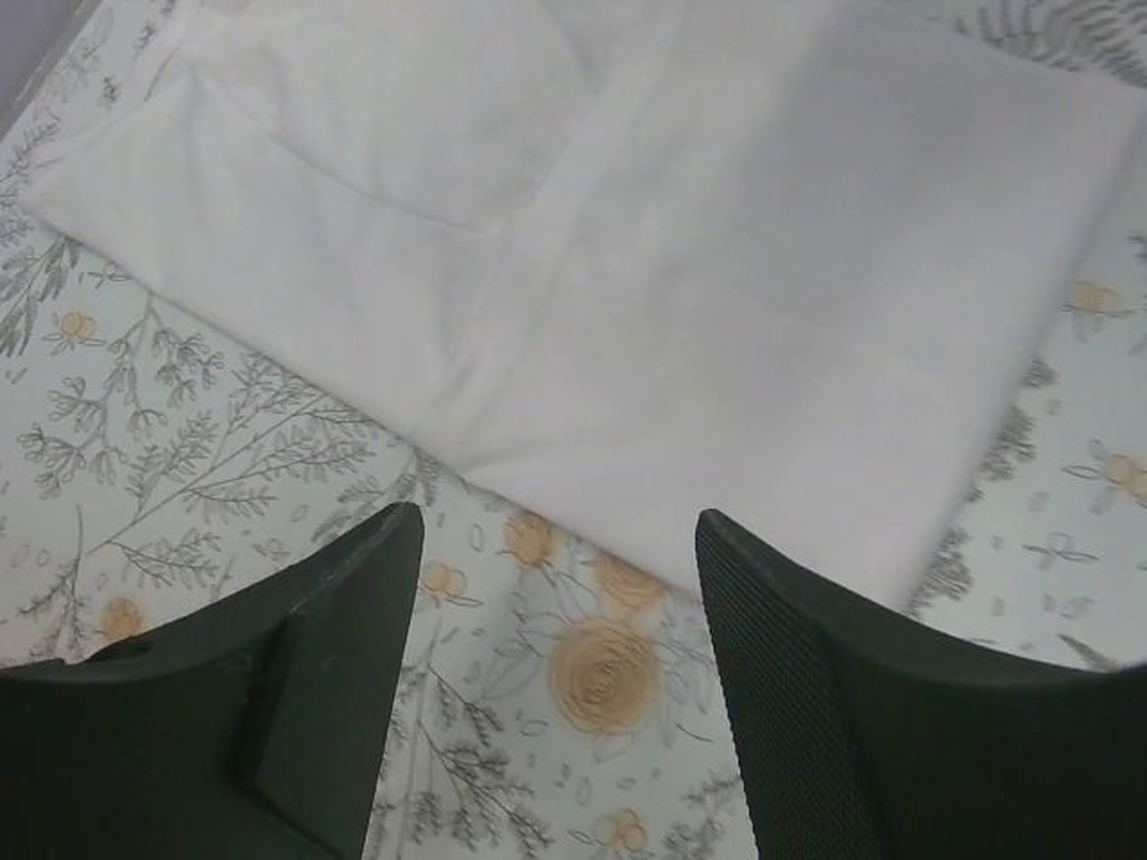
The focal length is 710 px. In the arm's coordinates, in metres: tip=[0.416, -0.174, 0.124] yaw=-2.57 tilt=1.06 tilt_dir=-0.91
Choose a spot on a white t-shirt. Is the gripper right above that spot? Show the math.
White t-shirt: pixel (592, 253)
Where the gripper would land: (603, 537)
Offset right in the image ≈ -0.003 m
Offset up in the image ≈ 0.108 m
Image right, in the arm's axes = (cos(yaw), sin(yaw)) = (cos(-2.57), sin(-2.57)) = (-0.841, -0.541)
Image up, in the arm's axes = (-sin(yaw), cos(yaw)) = (0.541, -0.841)
Move = offset right · image right + offset up · image up = -0.003 · (-0.841, -0.541) + 0.108 · (0.541, -0.841) = (0.061, -0.089) m
Target = tip + move = (0.416, -0.174) + (0.061, -0.089) = (0.477, -0.263) m
Distance to move = √(0.061² + (-0.089)²) = 0.108 m
Lined up (within 0.02 m)? 0.108 ≥ 0.02, so no
